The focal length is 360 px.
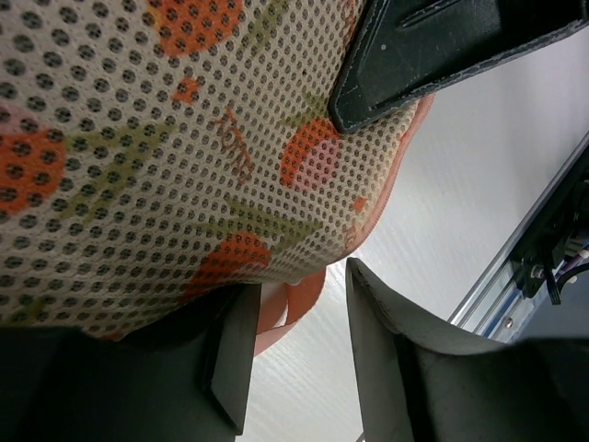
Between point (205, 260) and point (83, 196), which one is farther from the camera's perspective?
point (205, 260)

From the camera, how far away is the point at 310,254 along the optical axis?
0.128m

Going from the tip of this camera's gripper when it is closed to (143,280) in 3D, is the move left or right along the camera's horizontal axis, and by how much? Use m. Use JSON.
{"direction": "left", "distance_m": 0.040}

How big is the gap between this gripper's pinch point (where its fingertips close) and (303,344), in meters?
0.052

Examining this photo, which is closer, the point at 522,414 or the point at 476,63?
the point at 522,414

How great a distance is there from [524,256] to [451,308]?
0.299 feet

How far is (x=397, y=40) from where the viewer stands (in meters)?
0.109

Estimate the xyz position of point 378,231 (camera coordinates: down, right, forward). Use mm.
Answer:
(4, 45, 188)

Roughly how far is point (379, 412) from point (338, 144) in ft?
0.271

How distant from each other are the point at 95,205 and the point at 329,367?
0.523 feet

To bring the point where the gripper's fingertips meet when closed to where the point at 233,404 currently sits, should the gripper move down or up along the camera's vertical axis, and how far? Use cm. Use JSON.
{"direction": "down", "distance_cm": 2.6}

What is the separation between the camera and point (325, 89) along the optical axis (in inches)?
4.44

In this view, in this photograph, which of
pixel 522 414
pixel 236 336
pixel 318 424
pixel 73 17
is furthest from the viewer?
pixel 318 424

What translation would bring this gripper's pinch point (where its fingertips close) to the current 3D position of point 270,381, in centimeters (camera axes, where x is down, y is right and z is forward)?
(5.8, -1.2, 2.5)

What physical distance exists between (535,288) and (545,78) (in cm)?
19.0

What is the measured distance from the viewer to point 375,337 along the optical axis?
81 millimetres

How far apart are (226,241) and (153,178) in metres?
0.028

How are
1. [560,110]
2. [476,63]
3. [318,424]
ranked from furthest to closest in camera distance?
1. [560,110]
2. [318,424]
3. [476,63]

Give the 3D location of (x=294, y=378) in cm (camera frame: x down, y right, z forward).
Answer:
(7.9, 0.1, 18.4)

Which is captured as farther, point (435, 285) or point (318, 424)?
point (435, 285)

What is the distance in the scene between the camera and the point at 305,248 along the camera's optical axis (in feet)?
0.408

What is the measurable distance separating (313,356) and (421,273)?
0.289 feet

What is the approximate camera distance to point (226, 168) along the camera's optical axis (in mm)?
97

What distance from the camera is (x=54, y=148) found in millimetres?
68

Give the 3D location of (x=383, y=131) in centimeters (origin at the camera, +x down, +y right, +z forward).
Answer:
(-3.2, 3.1, 12.3)

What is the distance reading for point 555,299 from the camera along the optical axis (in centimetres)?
30.5

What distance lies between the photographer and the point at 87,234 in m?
0.079
